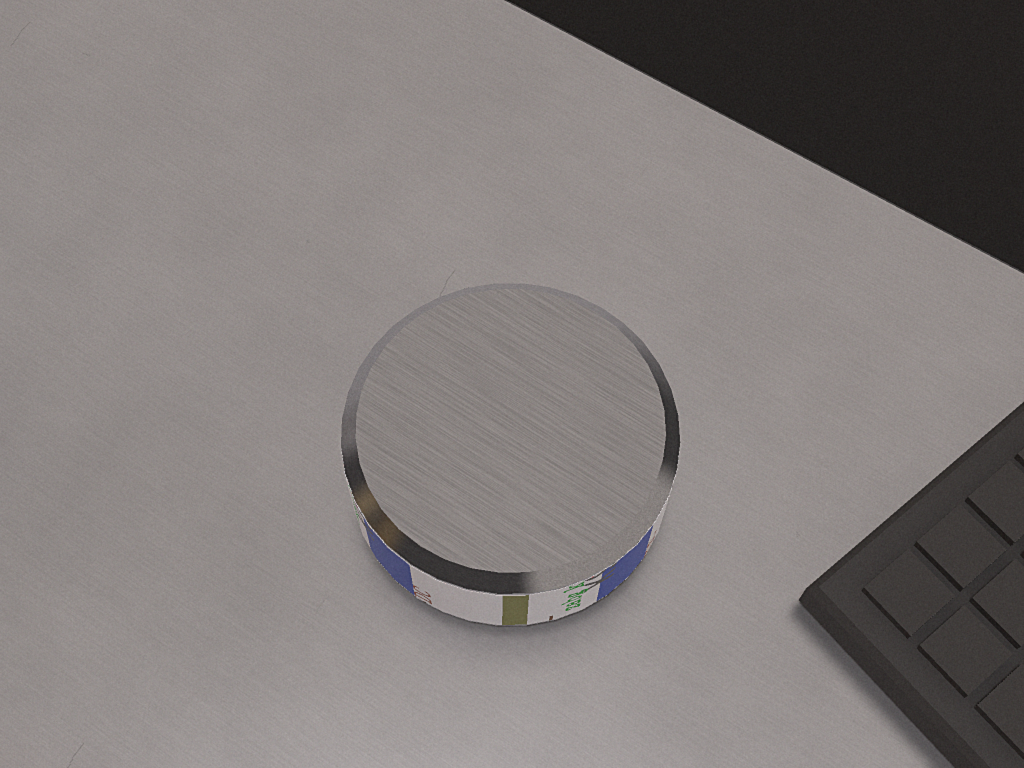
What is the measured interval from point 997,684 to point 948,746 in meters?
0.019

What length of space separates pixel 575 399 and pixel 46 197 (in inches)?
6.98

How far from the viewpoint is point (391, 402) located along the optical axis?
14.03 inches

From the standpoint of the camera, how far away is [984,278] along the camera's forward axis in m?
0.414

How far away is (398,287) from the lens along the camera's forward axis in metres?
0.411

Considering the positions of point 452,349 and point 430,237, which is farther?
point 430,237

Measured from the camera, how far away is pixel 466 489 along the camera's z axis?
13.64 inches

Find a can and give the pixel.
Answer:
[510,452]

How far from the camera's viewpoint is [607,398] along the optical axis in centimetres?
35.7

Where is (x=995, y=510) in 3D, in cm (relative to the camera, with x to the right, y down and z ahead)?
(12.4, 3.2, 36.5)

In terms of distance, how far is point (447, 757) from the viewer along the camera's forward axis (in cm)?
35.3

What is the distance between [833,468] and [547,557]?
9.4cm

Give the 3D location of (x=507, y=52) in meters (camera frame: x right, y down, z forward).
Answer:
(-0.001, -0.104, 0.448)

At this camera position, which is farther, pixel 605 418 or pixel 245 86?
pixel 245 86

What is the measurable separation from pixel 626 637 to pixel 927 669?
0.244ft

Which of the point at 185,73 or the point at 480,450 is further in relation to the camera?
the point at 185,73

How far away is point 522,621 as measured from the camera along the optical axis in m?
0.360

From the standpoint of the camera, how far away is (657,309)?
0.408 m
